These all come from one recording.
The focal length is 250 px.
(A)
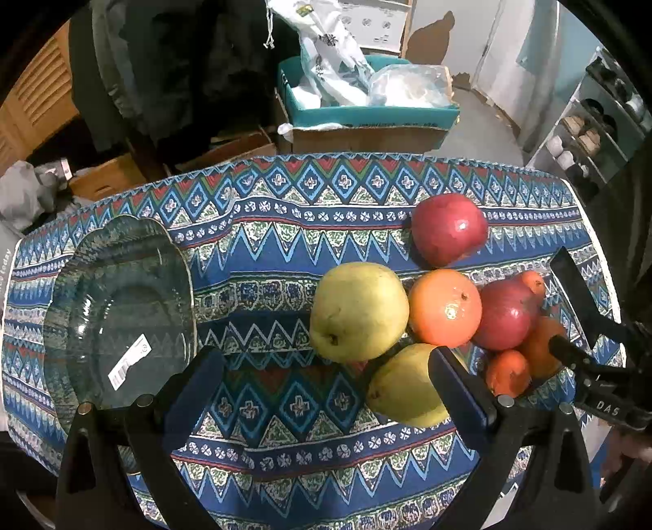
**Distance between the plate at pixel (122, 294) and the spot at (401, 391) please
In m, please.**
0.283 m.

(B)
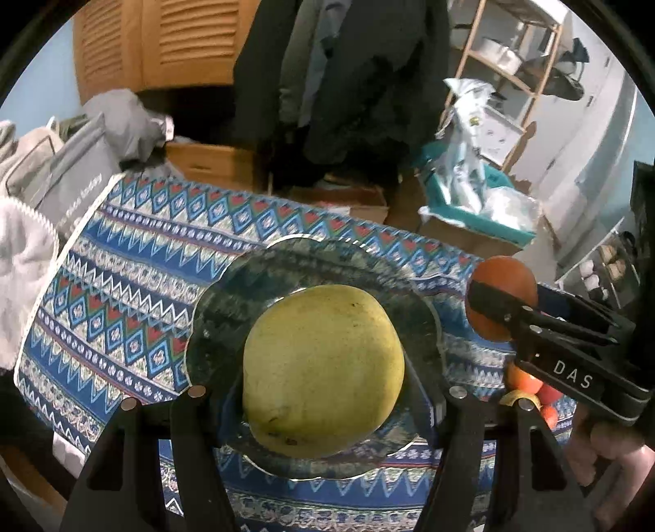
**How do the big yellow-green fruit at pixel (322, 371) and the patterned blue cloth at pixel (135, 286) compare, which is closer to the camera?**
The big yellow-green fruit.

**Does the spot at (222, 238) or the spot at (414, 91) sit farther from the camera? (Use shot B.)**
The spot at (414, 91).

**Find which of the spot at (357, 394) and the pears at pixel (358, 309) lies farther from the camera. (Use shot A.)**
The spot at (357, 394).

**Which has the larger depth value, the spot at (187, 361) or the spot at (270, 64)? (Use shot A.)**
The spot at (270, 64).

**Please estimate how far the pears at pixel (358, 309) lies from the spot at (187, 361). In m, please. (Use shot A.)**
0.156 m.

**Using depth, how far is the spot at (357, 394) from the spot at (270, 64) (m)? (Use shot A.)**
0.578 m.

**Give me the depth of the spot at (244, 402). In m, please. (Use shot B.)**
0.075 m.

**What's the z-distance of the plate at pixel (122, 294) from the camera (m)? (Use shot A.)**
0.208 m.

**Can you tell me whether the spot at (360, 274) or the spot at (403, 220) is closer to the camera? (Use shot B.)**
The spot at (360, 274).

